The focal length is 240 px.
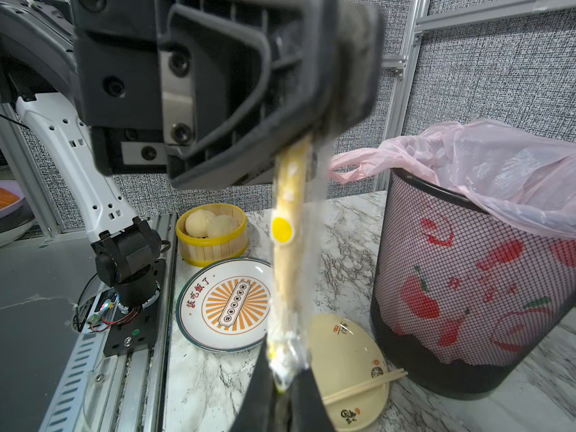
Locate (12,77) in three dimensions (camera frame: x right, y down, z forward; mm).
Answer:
(-332, -155, 278)

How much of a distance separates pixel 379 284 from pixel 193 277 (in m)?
0.347

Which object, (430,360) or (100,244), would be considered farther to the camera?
(100,244)

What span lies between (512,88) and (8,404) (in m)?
1.025

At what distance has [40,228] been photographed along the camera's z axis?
618 millimetres

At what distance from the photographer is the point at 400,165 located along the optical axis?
25.9 centimetres

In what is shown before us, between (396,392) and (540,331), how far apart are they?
17.9 cm

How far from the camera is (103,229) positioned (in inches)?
13.72

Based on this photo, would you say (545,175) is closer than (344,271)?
Yes

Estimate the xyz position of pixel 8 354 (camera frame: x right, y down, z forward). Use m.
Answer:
(-0.429, 0.199, 0.365)

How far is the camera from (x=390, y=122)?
842 mm

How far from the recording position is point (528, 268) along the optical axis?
0.738ft

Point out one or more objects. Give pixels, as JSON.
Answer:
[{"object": "packaging", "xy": [288, 284]}]

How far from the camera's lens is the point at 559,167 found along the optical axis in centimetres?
29.1

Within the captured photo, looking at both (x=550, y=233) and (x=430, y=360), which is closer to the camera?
(x=550, y=233)

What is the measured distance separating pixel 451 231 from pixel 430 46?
2.363 feet

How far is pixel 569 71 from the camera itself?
0.454 metres

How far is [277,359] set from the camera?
0.241 feet
